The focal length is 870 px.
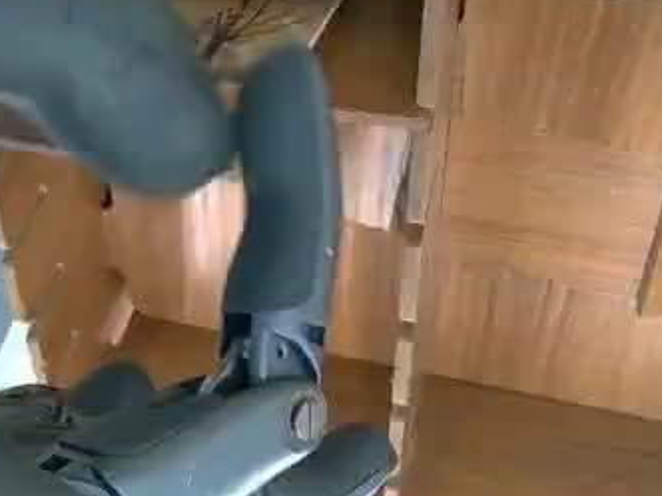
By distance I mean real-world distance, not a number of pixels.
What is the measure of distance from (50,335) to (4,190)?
1.99 inches

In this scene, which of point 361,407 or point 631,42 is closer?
point 631,42

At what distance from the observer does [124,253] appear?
259 mm

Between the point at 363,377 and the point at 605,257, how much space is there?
8.5 centimetres

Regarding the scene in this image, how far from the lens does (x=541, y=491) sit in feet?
0.780

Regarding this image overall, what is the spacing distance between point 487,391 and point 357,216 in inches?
3.17

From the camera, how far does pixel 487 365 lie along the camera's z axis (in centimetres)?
24.9

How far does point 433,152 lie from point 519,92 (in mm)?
26

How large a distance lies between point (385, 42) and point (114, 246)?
0.126 metres

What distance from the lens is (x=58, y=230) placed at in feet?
0.759

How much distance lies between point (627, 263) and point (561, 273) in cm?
1.5

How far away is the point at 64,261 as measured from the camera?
238mm

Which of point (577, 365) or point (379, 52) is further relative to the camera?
point (577, 365)

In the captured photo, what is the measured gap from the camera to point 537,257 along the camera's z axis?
207mm

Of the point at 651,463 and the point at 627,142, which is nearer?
the point at 627,142

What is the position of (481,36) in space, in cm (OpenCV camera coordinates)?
(2.9, -4.2, 17.4)

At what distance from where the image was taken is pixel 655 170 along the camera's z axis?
18.5 cm

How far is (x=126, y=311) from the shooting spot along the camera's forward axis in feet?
0.893

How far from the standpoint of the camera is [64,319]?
24.3cm

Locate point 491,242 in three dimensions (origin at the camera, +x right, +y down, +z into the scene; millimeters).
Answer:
(37, -2, 208)

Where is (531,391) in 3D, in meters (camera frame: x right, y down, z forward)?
(0.056, 0.040, 0.251)
